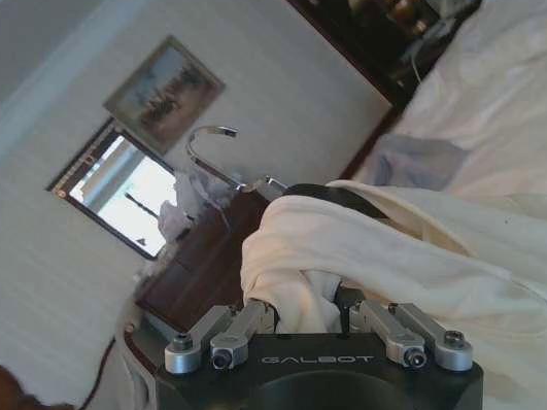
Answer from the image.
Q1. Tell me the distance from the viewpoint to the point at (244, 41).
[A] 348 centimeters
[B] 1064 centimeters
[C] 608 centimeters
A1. [A] 348 centimeters

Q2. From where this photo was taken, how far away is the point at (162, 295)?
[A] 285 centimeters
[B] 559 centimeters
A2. [A] 285 centimeters

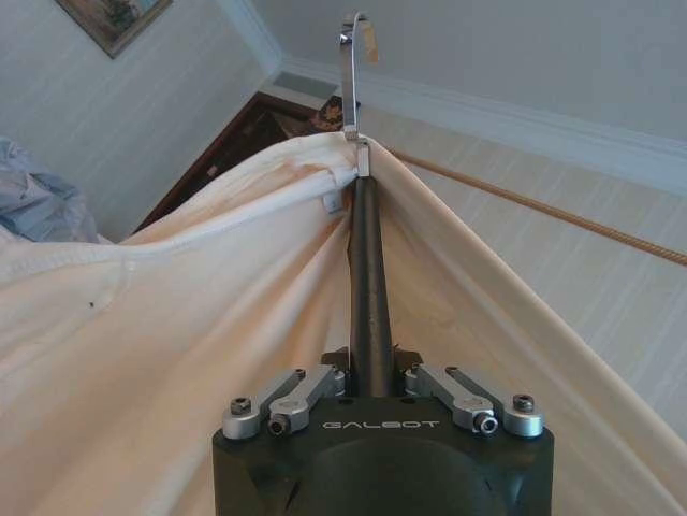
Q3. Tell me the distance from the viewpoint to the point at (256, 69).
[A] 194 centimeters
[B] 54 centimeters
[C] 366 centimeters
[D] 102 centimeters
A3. [C] 366 centimeters

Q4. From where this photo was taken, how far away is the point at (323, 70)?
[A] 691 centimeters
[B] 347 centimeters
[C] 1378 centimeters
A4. [B] 347 centimeters

